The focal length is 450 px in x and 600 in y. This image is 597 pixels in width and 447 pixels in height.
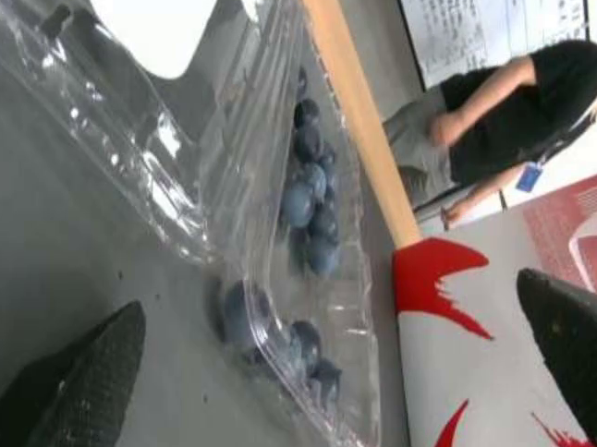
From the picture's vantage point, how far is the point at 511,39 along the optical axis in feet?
8.440

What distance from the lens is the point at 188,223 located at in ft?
0.495

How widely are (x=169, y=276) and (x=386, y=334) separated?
292 millimetres

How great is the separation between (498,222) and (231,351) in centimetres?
36.4

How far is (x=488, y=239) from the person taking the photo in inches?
17.26

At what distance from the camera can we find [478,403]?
353 millimetres

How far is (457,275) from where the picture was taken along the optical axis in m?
0.429

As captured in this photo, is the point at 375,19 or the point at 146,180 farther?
the point at 375,19

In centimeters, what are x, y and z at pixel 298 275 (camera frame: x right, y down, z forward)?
(0.0, 2.1, 23.4)

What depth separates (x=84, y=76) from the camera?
12.8cm

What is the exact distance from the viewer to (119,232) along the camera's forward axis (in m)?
0.126

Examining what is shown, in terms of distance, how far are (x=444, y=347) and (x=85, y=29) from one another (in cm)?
34.7

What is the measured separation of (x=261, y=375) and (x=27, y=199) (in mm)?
101

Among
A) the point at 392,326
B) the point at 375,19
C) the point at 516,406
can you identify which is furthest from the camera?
the point at 375,19

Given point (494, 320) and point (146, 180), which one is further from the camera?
point (494, 320)

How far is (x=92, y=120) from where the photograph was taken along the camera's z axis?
127mm

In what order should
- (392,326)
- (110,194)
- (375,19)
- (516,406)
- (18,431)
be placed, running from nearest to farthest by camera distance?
(18,431) < (110,194) < (516,406) < (392,326) < (375,19)

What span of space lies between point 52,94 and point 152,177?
3.4 cm

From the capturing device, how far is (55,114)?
117mm

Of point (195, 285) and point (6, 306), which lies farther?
point (195, 285)

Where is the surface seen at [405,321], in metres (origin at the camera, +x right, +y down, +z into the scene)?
(0.104, 0.073, 0.439)

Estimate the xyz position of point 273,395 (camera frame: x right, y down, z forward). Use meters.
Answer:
(-0.010, 0.053, 0.180)

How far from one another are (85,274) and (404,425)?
31.5cm
